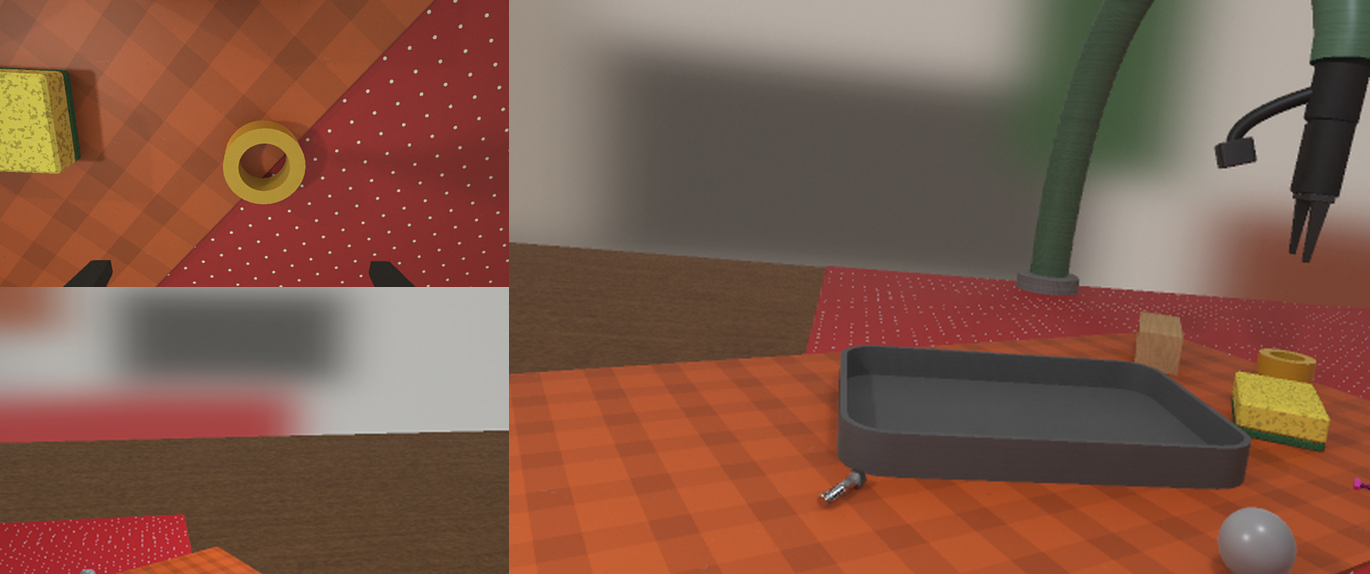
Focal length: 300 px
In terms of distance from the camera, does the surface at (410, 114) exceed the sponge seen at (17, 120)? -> yes
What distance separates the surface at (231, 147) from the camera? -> about 18.2 centimetres
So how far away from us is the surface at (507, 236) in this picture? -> about 23.2 centimetres
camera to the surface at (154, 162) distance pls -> about 20.4 centimetres
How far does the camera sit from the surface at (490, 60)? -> about 19.0 centimetres
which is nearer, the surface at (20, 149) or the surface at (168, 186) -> the surface at (20, 149)
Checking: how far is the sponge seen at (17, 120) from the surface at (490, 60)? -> about 28.3 centimetres
